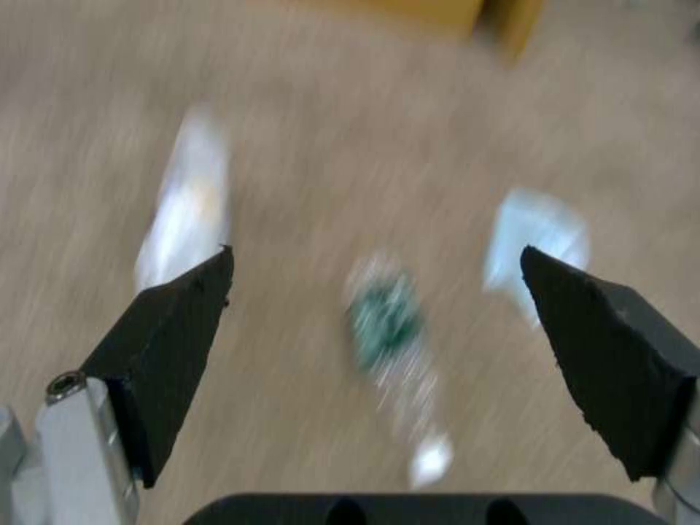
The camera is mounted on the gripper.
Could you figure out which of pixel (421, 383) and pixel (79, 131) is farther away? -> Pixel (79, 131)
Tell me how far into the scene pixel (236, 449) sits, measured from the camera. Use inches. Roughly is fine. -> 14 inches
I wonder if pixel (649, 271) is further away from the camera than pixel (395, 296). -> Yep
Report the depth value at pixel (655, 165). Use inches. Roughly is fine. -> 27 inches
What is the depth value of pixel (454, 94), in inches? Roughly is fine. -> 26 inches
